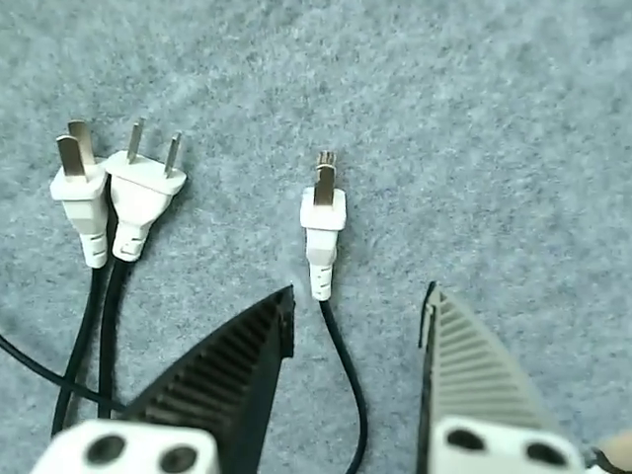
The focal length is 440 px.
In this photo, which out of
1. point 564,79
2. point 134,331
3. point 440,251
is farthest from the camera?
point 134,331

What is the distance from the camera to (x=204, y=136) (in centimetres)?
15.0

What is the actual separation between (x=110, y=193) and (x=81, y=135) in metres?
0.020

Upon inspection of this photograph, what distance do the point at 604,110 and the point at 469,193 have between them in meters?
0.048

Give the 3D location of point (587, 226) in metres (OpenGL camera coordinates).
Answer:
(0.095, 0.004, -0.156)

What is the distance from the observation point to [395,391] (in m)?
0.188

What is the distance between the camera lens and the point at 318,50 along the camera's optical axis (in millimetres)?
138

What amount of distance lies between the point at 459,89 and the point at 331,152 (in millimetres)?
45

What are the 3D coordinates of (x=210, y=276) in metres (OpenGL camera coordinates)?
(-0.040, -0.015, -0.171)

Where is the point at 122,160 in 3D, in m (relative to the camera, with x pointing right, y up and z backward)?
(-0.063, 0.025, -0.147)

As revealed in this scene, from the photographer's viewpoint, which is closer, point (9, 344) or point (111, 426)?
point (111, 426)

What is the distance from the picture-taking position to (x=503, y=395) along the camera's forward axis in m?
0.085

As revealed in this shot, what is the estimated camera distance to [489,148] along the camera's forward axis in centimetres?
14.8

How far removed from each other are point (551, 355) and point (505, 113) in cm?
9.9

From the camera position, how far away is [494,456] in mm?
70

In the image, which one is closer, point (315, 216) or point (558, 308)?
point (315, 216)

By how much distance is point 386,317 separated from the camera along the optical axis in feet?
0.570

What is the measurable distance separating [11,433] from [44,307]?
7.8 cm

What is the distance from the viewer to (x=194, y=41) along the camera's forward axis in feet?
0.457

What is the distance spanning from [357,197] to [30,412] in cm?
17.9

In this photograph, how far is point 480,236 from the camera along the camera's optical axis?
0.159 metres

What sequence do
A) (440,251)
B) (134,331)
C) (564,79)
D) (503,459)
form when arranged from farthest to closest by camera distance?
(134,331) → (440,251) → (564,79) → (503,459)
